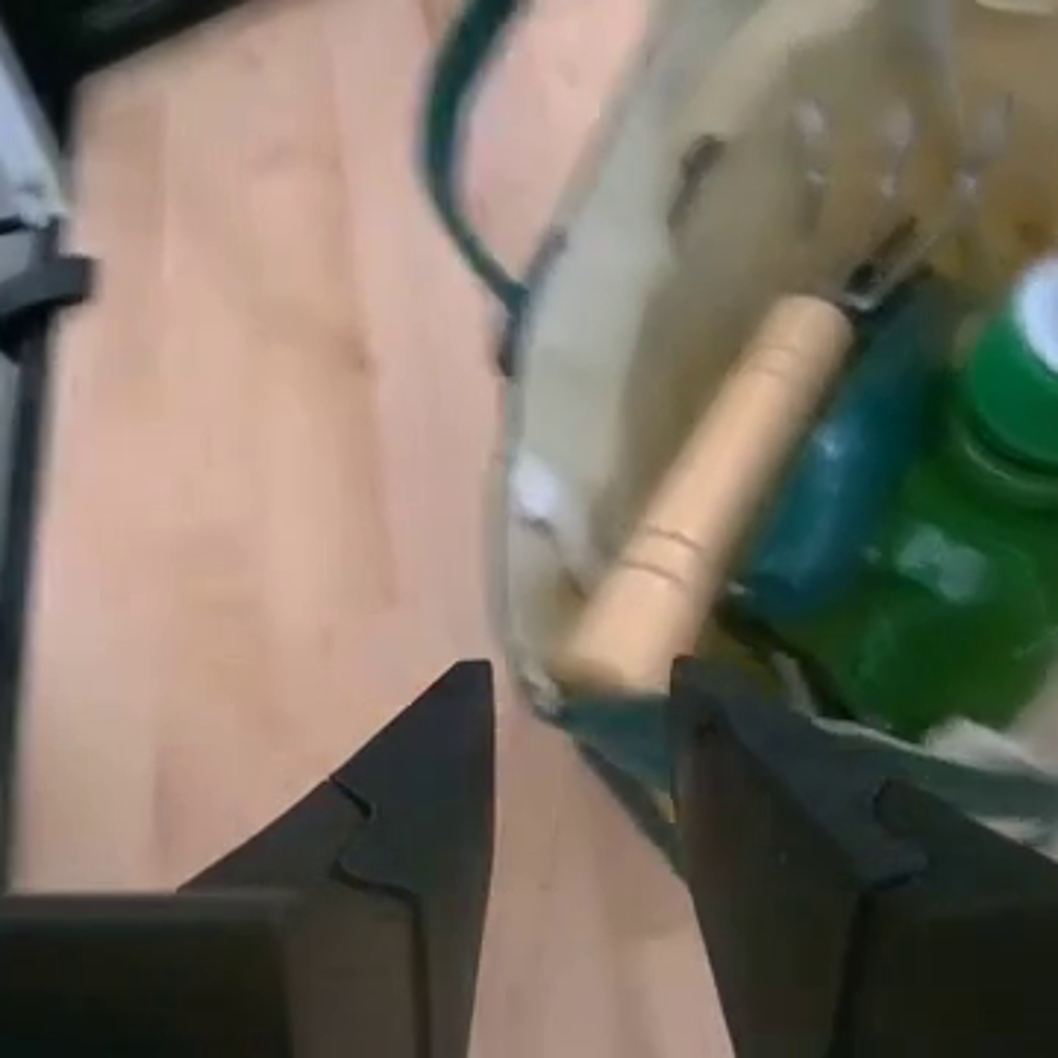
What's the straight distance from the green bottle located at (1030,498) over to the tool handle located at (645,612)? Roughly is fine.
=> 8 centimeters
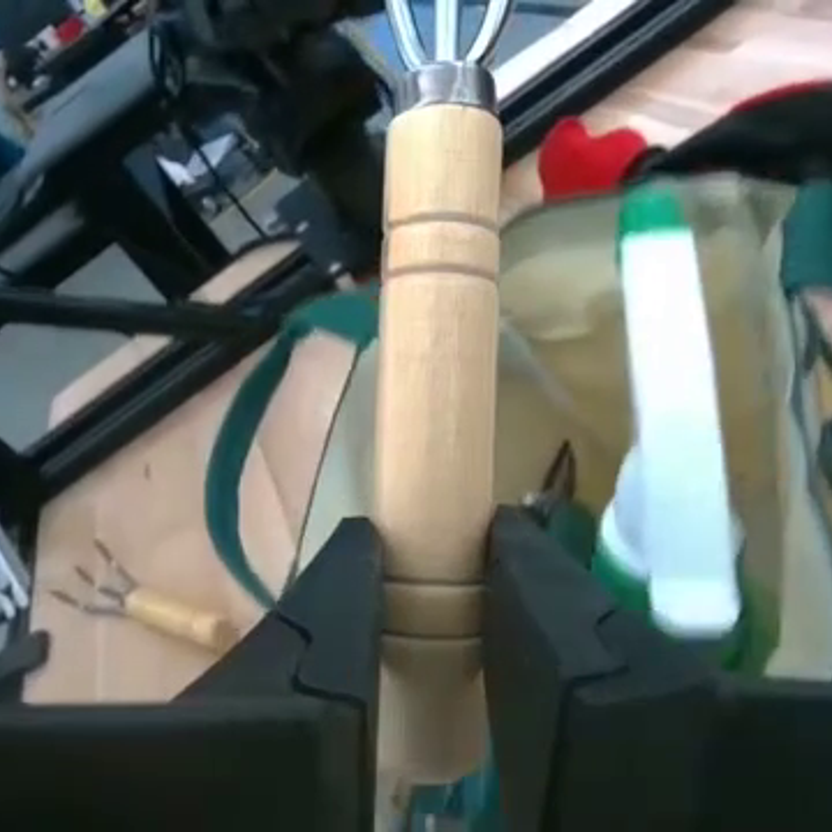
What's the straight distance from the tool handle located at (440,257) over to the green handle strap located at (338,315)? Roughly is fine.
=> 15 centimeters
